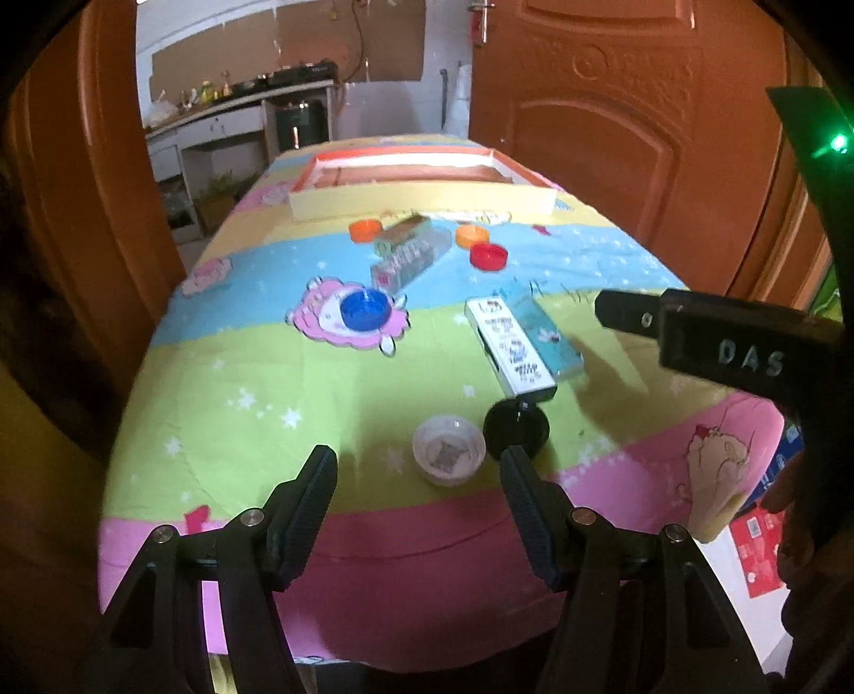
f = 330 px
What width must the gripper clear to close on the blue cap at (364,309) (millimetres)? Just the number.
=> 32
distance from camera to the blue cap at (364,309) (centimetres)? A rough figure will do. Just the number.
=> 20
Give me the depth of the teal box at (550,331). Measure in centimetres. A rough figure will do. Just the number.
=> 19
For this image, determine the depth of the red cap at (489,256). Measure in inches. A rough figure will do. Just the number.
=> 10
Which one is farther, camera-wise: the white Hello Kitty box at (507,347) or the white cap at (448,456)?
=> white Hello Kitty box
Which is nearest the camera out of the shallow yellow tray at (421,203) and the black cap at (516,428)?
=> black cap
